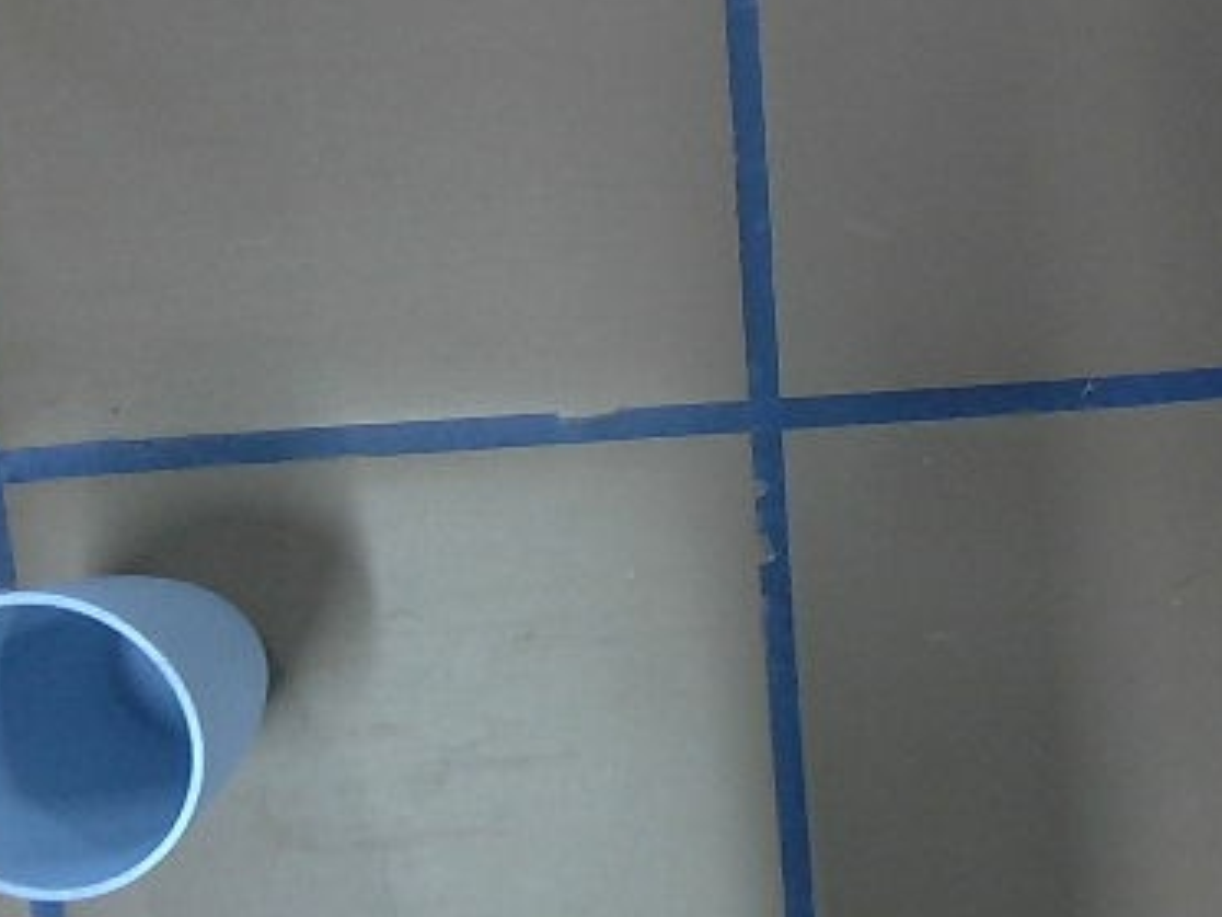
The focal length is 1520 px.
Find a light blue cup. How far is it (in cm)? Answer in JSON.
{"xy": [64, 721], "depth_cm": 45.8}
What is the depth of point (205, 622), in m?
0.432
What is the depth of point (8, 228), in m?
0.456
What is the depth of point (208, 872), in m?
0.492
